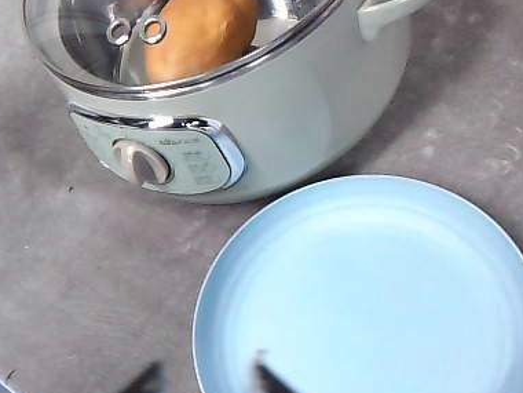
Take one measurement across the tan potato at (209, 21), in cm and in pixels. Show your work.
Actual span ~ 7.9 cm
Edge pixels: (146, 47), (256, 3)
Apparent span = sqrt((256 - 146)**2 + (47 - 3)**2) = 118 px
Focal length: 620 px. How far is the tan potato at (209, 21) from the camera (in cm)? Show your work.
Distance from the camera = focal length * actual span / apparent span = 620 * 7.9 / 118 = 41.5 cm
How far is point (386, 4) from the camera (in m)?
0.335
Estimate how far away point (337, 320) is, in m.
0.388
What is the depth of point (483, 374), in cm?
34.6
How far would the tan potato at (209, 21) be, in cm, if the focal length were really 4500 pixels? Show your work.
Distance from the camera = focal length * actual span / apparent span = 4500 * 7.9 / 118 = 301.3 cm
